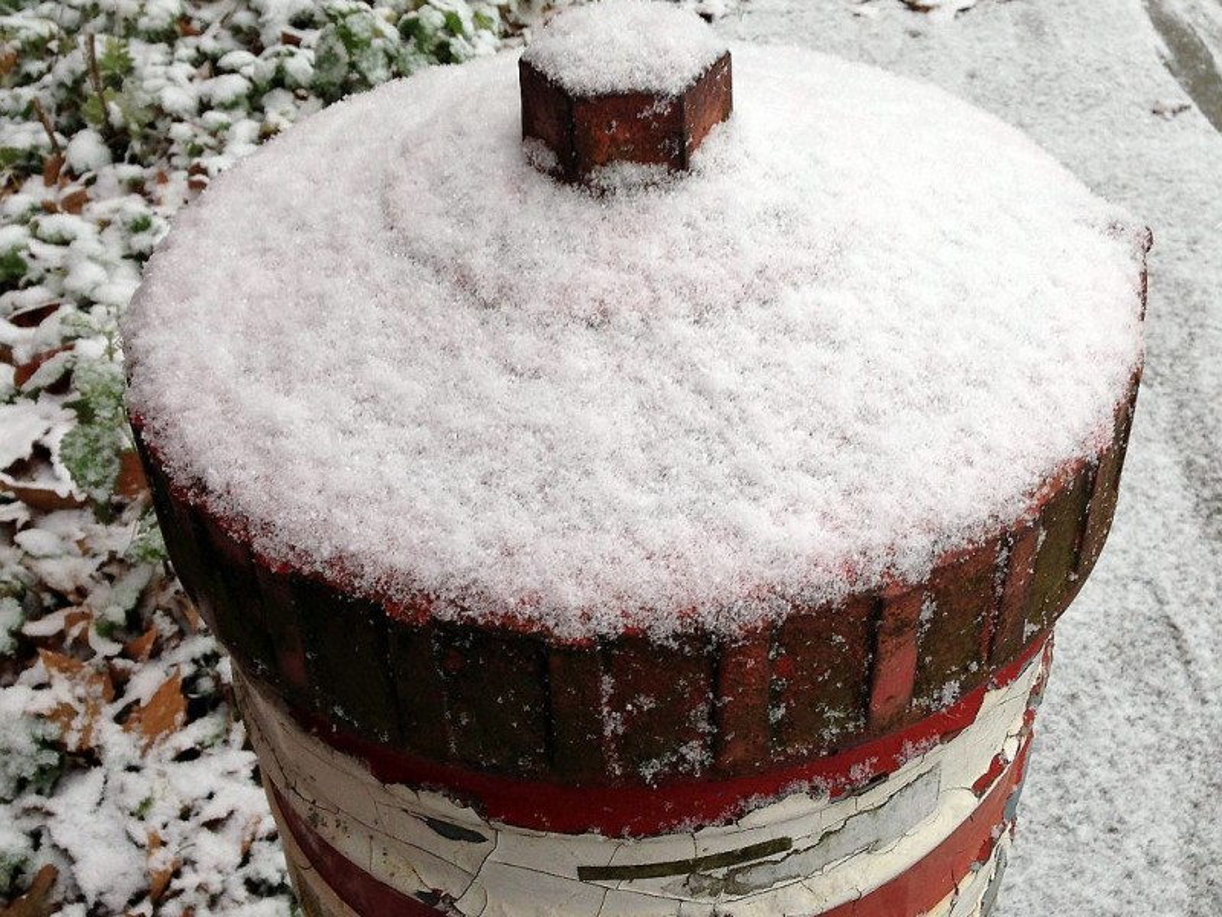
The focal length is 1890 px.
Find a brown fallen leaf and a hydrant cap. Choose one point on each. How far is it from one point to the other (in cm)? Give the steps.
Brown fallen leaf: at (81, 702), depth ≈ 98.1 cm
Hydrant cap: at (636, 347), depth ≈ 54.9 cm
Offset across the image ≈ 32.4 cm
Depth offset = 98.1 − 54.9 = 43.2 cm
Straight-line distance = √(offset across the image² + depth offset²) = √(32.4² + 43.2²) = 54.0 cm
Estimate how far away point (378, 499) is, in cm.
52.6
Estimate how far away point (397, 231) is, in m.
0.582
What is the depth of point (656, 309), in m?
0.554
